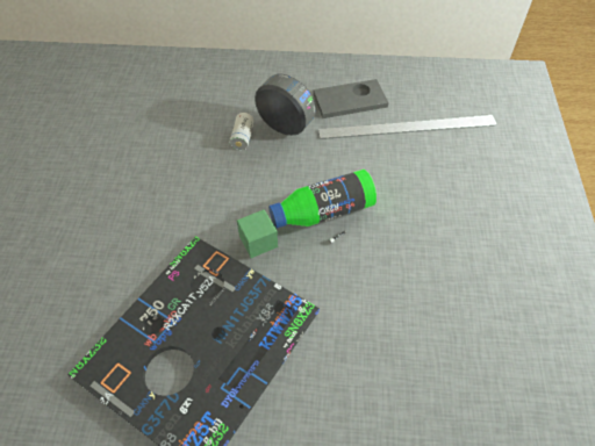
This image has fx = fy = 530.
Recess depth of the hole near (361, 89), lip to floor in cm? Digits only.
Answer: 0.9
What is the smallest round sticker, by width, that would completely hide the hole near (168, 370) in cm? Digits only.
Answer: 5.3
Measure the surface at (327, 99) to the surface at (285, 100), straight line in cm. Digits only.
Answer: 11.2
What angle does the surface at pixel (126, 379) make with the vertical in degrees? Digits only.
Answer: 90
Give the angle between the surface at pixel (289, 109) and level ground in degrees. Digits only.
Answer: 89
